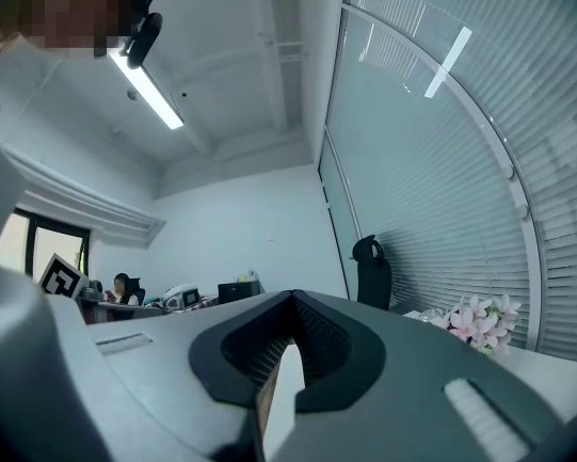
How far away does the spot at pixel x=209, y=283 sit from the point where this was shot, in feet?
About 7 ft.
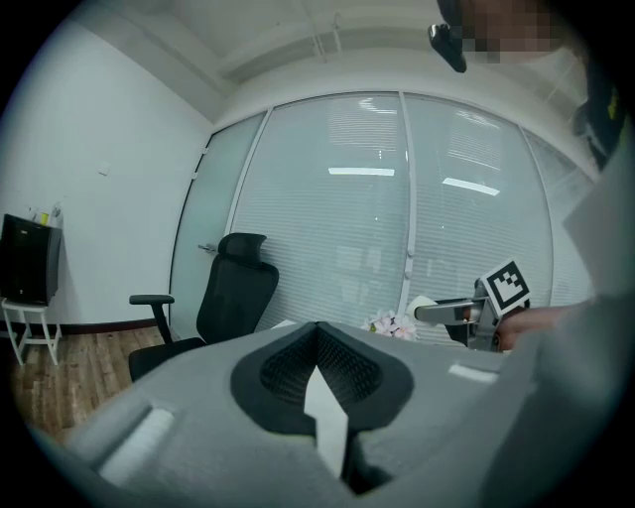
How far away does the spot at pixel x=423, y=330 sit from the point where this was shot, in feet?
About 2 ft.
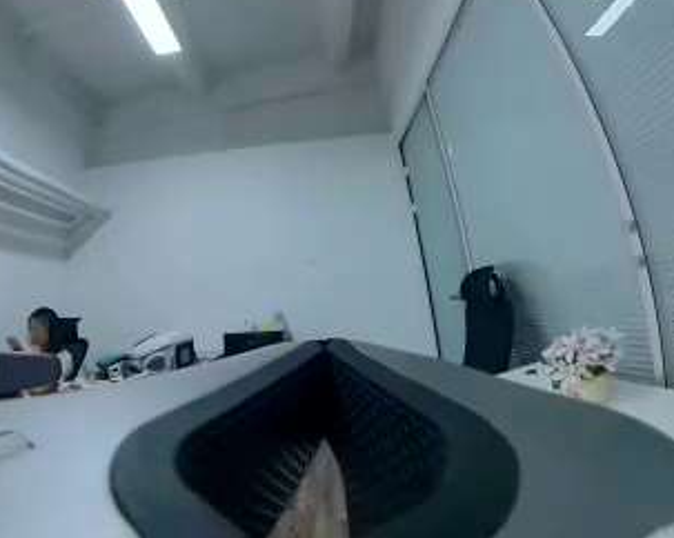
How far away does the spot at pixel x=432, y=310 sit from the point where this was shot, in feet?
About 9 ft.
